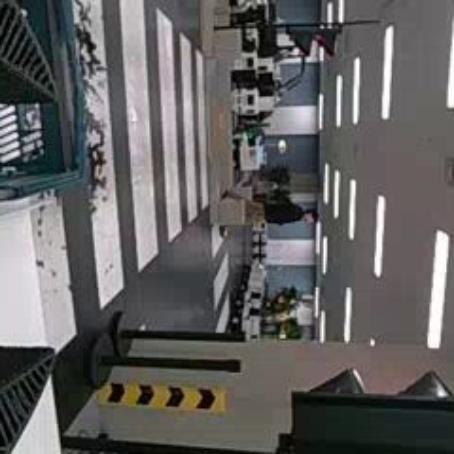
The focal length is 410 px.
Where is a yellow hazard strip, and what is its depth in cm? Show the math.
Position in the image: (122, 394)
Endpoints: (99, 394), (223, 401)
Apparent size = √((223 - 99)² + (401 - 394)²) = 124 px
Actual size ≈ 76.6 cm
Depth = focal length × actual size / apparent size = 410 × 76.6 / 124 = 253.3 cm
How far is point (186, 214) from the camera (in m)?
4.913
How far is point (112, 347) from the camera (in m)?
2.620
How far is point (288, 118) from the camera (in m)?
11.994
